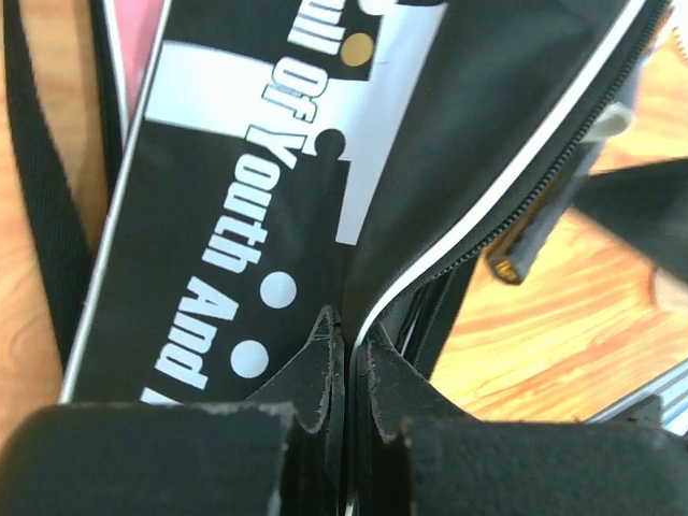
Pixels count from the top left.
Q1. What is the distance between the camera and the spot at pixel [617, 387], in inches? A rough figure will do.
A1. around 19 inches

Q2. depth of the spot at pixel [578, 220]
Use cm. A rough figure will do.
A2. around 41 centimeters

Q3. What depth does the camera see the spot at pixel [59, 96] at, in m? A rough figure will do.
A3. around 0.18 meters

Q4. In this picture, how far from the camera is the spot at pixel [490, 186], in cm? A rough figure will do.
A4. around 11 centimeters

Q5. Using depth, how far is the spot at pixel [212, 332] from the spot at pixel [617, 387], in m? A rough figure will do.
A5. around 0.48 meters

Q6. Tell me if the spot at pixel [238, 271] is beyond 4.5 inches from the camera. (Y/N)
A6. Y

